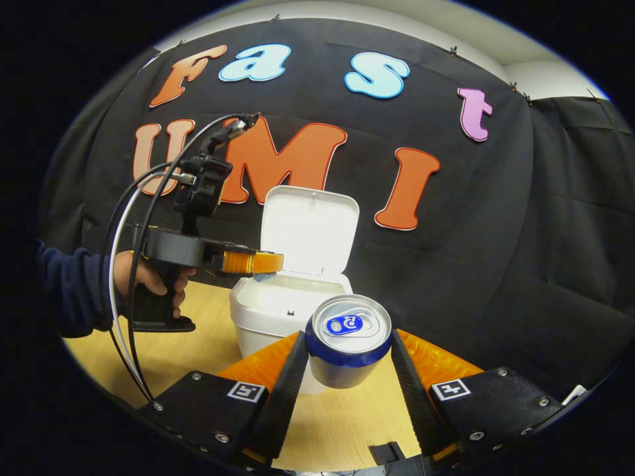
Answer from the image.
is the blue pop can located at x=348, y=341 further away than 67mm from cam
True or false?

True

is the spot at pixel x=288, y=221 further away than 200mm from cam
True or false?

True

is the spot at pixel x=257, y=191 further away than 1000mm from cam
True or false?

False

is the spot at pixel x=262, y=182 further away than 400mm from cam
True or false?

True

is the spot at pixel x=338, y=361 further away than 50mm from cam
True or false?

True

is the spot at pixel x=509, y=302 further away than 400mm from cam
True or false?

True

